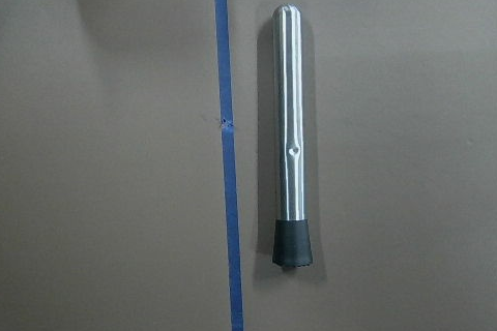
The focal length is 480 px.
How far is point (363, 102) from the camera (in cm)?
40.4
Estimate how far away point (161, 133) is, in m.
0.393
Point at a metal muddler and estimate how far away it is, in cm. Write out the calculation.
Position in the image: (292, 251)
Edge pixels: (292, 5), (292, 266)
Apparent size = 266 − 5 = 261 px
Real size ≈ 20.5 cm
Distance from the camera = focal length × real size / apparent size = 480 × 20.5 / 261 = 37.7 cm
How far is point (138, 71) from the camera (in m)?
0.392
